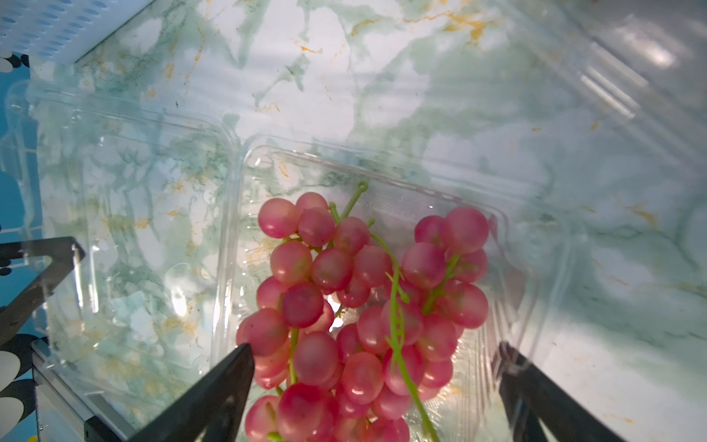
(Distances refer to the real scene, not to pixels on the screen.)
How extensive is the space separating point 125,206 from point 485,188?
339 millimetres

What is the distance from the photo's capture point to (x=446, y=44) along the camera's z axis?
12.6 centimetres

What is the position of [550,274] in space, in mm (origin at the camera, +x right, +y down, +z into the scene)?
(86, 26, 116)

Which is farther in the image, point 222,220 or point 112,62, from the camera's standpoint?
point 112,62

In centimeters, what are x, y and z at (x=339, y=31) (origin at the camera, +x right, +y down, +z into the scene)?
(-1.7, -10.4, 14.8)

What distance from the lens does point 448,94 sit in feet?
0.42

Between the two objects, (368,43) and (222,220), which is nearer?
(368,43)

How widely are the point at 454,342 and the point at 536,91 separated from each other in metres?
0.11

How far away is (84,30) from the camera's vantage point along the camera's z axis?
229 mm

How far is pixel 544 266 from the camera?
0.12m

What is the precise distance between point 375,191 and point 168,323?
0.813 ft

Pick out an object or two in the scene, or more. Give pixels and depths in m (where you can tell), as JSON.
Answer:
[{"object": "clear container", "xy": [421, 192]}, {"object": "stem", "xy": [354, 201], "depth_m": 0.152}]

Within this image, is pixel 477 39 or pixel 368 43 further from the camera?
pixel 368 43

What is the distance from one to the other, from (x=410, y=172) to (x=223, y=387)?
119mm

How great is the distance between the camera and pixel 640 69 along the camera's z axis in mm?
99

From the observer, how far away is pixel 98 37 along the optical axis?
0.24m

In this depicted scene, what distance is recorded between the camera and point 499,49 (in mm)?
117

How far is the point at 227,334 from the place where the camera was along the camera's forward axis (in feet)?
0.68
